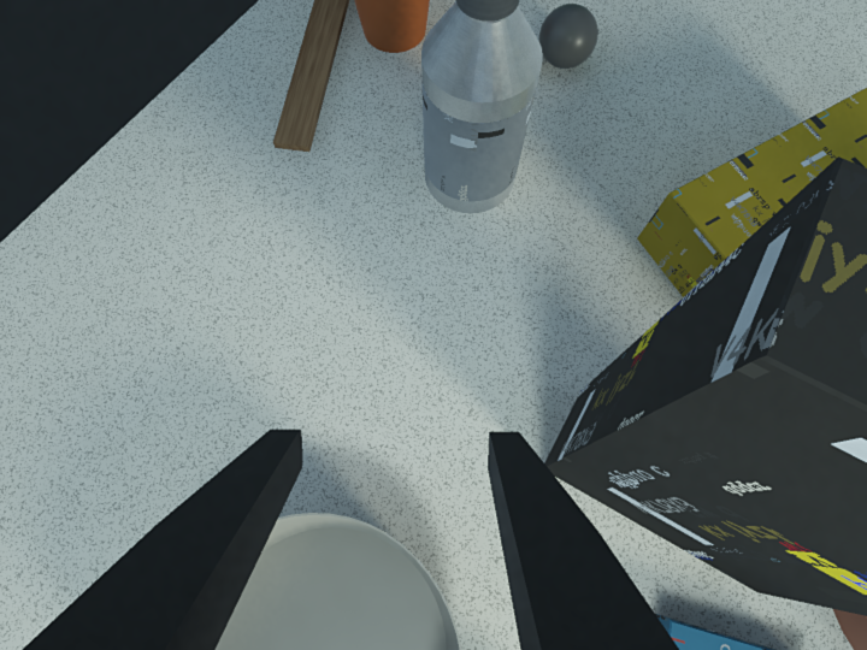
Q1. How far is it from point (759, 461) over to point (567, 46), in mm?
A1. approximately 335mm

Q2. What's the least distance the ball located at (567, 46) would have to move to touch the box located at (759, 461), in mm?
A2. approximately 238mm

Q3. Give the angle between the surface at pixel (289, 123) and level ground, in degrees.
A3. approximately 0 deg

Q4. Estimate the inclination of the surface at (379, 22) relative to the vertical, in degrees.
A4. approximately 6 deg

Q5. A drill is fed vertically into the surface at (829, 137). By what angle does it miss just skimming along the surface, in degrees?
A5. approximately 90 deg

